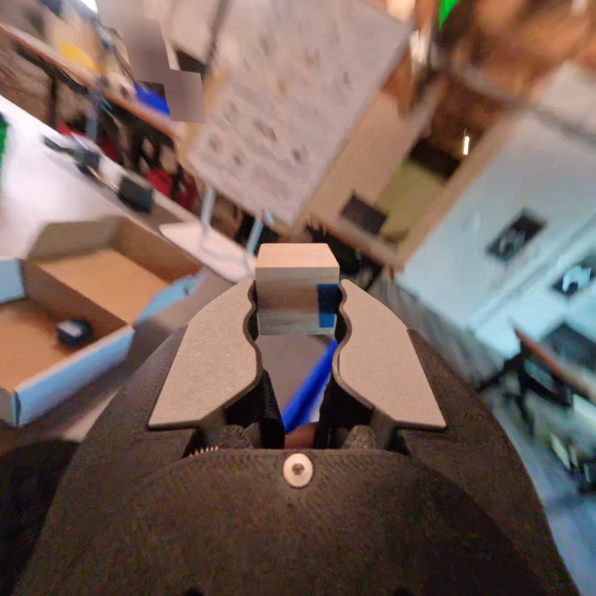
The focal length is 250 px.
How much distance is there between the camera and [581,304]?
3.916 meters

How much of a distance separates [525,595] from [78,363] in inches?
11.96

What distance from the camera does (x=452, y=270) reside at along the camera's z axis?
4287 mm

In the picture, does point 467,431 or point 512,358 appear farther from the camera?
point 512,358

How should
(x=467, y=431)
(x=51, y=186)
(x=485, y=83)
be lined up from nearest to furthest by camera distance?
1. (x=467, y=431)
2. (x=51, y=186)
3. (x=485, y=83)

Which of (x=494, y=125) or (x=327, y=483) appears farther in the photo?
(x=494, y=125)

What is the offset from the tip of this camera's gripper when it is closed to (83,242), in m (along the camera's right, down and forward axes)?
(-0.286, -0.066, 0.189)

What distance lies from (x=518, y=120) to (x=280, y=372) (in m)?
5.055

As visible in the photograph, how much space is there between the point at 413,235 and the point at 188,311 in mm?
4774

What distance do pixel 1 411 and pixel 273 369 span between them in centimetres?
29.0

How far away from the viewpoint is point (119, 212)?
1.845 ft

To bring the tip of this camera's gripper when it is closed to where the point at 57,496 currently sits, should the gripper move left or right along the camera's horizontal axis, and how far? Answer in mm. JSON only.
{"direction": "left", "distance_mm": 47}

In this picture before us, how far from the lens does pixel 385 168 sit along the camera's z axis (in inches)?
186.54

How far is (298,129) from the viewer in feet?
1.661

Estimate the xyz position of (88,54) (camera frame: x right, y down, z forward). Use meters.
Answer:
(-1.784, -2.078, 2.131)

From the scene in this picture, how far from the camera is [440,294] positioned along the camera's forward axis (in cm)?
445.8

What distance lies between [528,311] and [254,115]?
5.362 m

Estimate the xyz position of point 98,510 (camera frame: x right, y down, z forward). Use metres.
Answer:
(-0.038, 0.040, 0.047)

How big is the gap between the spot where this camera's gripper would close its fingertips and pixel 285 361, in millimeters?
320

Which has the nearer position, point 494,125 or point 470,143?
point 494,125

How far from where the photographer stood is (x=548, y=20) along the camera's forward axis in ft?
8.657

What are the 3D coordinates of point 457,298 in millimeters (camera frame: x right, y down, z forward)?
(2800, 14, 4385)

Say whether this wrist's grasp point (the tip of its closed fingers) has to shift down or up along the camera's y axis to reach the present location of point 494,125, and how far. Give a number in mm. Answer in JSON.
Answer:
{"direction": "up", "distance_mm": 2539}

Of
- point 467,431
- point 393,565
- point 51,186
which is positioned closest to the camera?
point 393,565

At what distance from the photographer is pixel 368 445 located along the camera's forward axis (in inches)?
2.26

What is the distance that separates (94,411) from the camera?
0.812 feet

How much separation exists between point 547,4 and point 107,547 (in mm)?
4662
